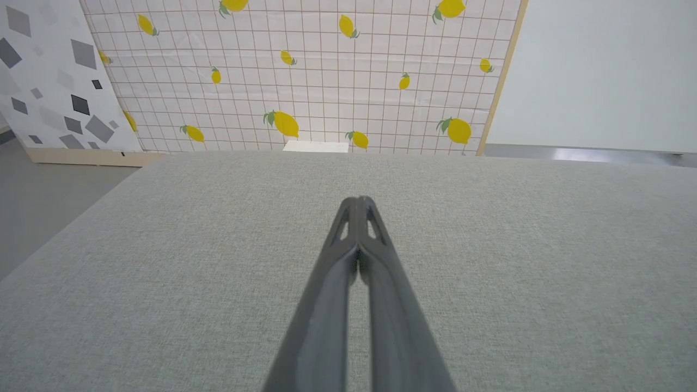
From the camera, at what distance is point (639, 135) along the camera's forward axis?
3.485 feet

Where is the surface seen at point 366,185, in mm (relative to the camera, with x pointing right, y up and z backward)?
(24, 1, -336)

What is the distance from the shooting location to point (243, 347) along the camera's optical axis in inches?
7.12

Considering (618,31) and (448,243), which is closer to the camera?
(448,243)

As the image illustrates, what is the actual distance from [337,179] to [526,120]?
3.444ft

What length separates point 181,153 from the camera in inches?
18.19

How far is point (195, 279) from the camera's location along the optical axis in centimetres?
22.4

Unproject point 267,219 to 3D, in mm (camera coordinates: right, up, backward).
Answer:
(-85, -35, -286)

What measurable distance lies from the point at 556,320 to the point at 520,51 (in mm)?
1033

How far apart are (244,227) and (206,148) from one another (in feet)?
2.824

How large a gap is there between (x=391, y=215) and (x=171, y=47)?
89.8cm

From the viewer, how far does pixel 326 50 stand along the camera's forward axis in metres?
0.782

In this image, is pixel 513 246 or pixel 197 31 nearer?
pixel 513 246

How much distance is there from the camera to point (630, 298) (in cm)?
20.2

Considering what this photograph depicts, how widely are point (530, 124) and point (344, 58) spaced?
0.811 metres

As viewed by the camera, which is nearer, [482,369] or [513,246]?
[482,369]

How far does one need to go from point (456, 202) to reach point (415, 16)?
64.1 cm

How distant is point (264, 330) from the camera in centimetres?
18.9

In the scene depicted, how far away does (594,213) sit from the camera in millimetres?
291

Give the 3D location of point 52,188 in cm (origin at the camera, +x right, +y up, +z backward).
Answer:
(-115.4, -0.9, -98.1)

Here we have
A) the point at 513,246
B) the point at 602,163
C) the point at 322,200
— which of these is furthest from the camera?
the point at 602,163

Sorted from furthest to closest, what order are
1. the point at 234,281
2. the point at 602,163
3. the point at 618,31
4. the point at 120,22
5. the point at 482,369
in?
the point at 618,31 → the point at 120,22 → the point at 602,163 → the point at 234,281 → the point at 482,369

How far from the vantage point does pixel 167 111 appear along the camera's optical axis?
0.915 metres
